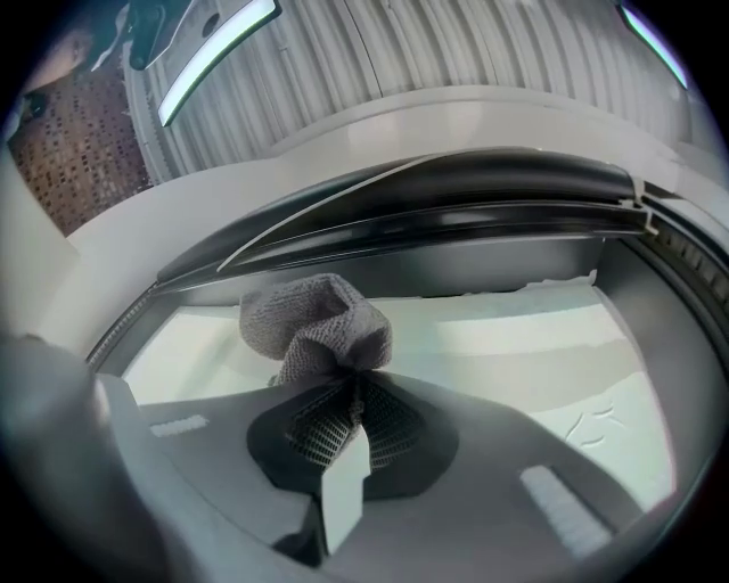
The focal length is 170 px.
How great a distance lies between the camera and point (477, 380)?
3.63 inches

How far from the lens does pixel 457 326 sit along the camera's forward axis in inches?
5.05

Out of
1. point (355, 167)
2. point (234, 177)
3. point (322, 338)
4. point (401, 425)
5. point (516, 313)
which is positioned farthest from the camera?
point (355, 167)

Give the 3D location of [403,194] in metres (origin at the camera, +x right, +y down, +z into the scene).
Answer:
(0.026, -0.063, 0.105)

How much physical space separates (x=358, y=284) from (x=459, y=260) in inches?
3.54

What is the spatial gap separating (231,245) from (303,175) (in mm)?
970

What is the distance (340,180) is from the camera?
0.120 m

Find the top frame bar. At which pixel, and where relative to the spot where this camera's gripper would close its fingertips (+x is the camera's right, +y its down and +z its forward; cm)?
(457, 215), offset (6.9, -10.2, -0.4)

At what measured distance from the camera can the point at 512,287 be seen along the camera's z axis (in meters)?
0.128

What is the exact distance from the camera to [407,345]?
0.130 meters

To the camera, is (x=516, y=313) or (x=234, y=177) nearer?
(x=516, y=313)

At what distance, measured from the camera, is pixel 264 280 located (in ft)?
0.586

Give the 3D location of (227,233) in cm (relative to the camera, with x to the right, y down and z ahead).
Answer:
(-16.8, -6.7, 17.2)

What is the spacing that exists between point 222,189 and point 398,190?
2.747ft

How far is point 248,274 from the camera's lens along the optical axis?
18.0cm

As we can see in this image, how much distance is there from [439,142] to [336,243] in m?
0.952

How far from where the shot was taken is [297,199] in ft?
0.448

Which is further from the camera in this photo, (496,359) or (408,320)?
(408,320)
